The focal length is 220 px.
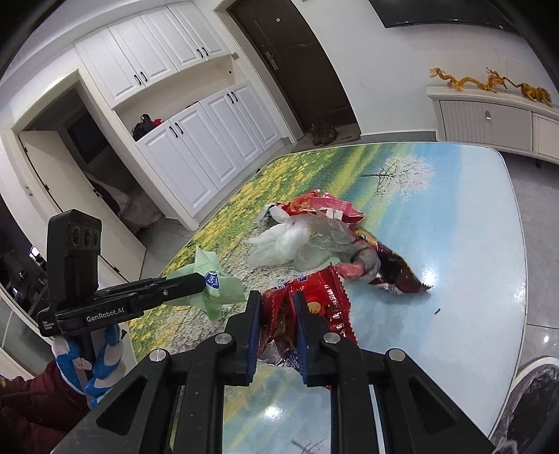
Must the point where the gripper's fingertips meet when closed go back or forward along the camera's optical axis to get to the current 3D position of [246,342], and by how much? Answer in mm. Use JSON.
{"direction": "back", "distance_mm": 50}

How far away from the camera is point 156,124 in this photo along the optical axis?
144.8 centimetres

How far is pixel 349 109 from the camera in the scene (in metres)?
1.786

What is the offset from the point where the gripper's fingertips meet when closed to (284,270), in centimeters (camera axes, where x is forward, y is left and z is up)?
(13.3, -1.0, 0.3)

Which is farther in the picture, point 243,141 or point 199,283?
point 243,141

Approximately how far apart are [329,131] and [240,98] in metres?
1.006

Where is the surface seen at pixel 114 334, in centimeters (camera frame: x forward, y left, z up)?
(15.0, 15.7, -8.8)

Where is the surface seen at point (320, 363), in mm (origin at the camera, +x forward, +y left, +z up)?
(68, -16, -44)

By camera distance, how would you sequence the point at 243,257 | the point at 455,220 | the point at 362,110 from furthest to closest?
the point at 362,110
the point at 243,257
the point at 455,220

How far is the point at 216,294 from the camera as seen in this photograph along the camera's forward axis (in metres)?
0.182

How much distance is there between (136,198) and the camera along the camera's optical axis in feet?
8.590

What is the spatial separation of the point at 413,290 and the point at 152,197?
2414 millimetres

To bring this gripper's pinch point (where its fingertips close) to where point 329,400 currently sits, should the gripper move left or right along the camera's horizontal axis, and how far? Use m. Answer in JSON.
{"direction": "right", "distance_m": 0.041}

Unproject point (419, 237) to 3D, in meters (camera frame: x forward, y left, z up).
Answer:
(0.193, -0.153, 0.006)

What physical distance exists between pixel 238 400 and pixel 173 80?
93.82 inches

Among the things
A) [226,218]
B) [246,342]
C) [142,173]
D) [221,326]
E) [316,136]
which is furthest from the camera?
[316,136]

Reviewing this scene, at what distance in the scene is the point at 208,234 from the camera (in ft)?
1.493

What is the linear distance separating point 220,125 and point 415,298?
2.117 meters

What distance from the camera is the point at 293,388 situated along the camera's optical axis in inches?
6.02

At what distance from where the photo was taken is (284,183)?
444 mm

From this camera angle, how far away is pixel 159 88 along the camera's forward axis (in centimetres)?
141.3

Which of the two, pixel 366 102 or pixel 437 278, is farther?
pixel 366 102

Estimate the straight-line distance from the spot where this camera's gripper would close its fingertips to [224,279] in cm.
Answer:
7.7

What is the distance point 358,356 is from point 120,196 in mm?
3217

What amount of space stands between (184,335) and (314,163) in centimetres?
41.2

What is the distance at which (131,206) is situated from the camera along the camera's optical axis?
2595mm
